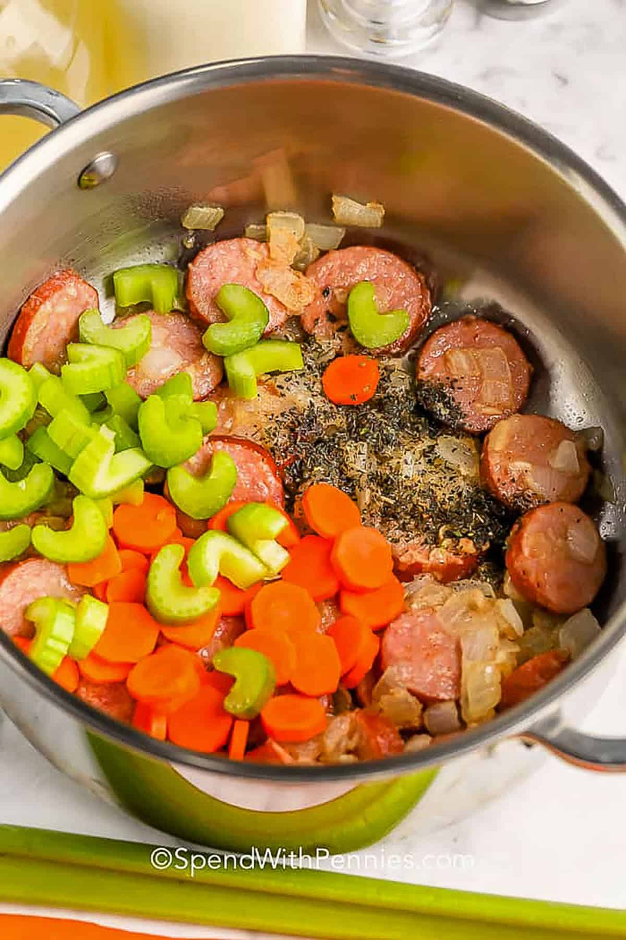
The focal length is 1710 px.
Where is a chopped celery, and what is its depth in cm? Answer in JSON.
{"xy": [106, 466], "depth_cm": 54.6}
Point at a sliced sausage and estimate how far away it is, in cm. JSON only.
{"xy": [384, 281], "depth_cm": 61.0}
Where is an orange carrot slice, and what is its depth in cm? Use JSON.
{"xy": [201, 722], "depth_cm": 51.3}
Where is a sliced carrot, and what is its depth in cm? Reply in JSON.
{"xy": [164, 676], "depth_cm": 51.7}
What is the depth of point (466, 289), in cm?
61.8
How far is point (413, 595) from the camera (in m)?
0.556
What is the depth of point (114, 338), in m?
0.575
